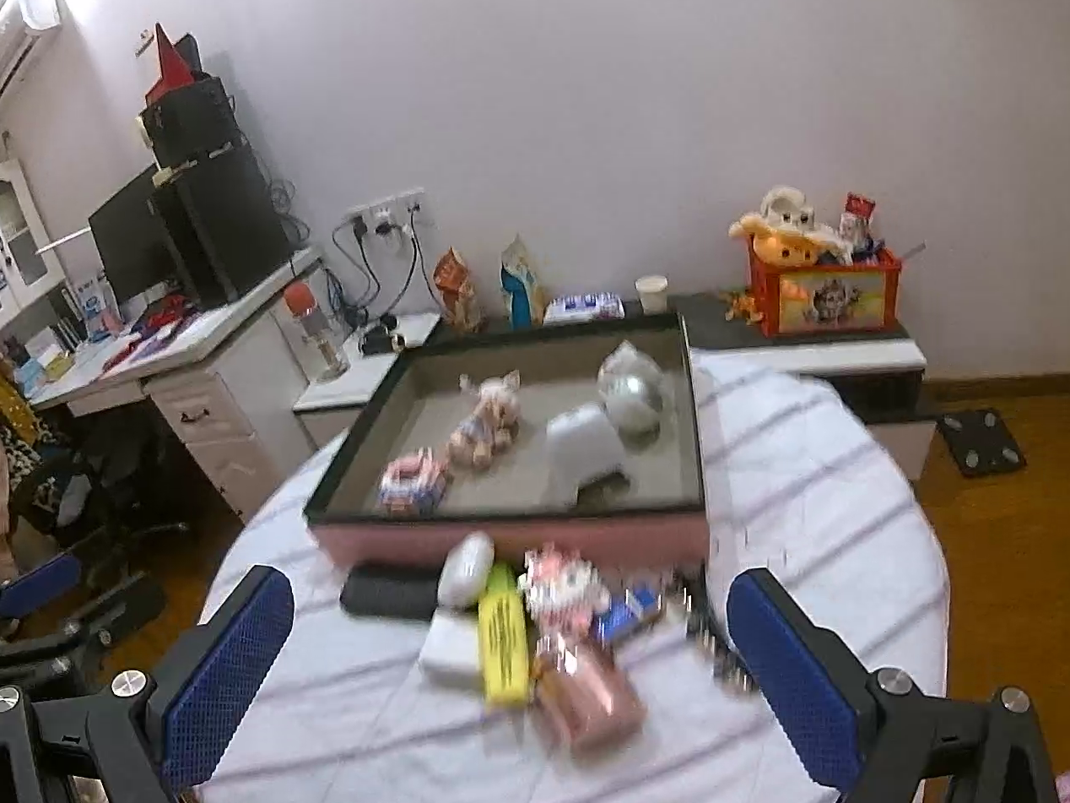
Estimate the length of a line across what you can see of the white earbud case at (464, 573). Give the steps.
True span ≈ 5.1 cm
Endpoints: (451, 609), (480, 532)
Span in pixels = √((480 − 451)² + (609 − 532)²) = 82 px
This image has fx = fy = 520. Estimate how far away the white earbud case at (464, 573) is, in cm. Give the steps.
Distance from the camera = focal length × true span / span in pixels = 520 × 5.1 / 82 = 32.3 cm
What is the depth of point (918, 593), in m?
0.230
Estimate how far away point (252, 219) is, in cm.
117.2
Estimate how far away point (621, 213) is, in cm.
116.0
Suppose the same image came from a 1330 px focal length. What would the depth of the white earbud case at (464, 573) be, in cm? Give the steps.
Distance from the camera = focal length × true span / span in pixels = 1330 × 5.1 / 82 = 82.7 cm
